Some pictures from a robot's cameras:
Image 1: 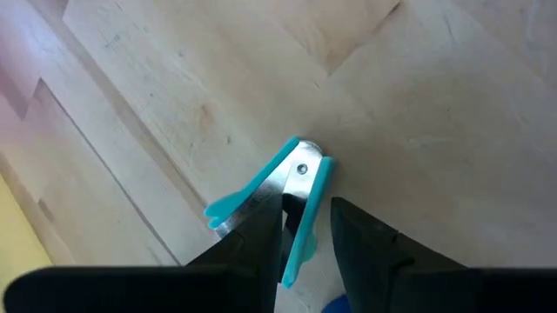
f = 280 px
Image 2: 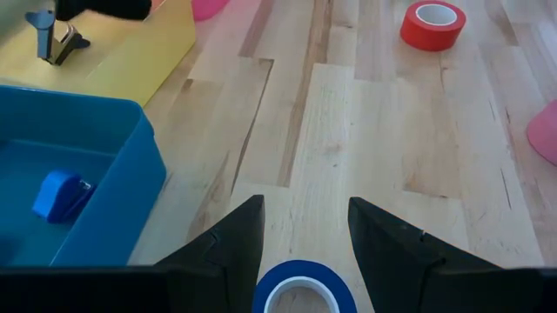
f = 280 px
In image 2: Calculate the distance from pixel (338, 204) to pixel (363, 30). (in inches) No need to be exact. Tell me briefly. About 9in apart.
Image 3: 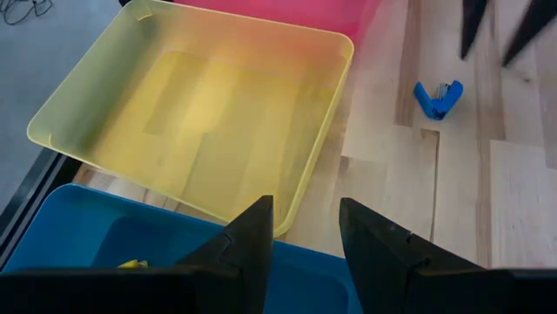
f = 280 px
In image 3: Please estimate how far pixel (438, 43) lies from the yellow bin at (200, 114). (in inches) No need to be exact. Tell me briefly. approx 11in
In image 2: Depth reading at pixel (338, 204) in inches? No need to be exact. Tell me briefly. Somewhere near 8in.
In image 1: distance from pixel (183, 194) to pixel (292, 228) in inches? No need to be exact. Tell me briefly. Best guess: 3in.
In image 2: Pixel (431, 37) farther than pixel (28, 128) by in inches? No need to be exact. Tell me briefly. Pixel (431, 37) is 2in farther back.
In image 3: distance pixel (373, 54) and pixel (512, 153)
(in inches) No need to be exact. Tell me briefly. Around 7in, point to point.
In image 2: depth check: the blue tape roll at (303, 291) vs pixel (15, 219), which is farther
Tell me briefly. I think pixel (15, 219).
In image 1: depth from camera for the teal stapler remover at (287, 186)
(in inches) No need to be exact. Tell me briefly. Around 4in.
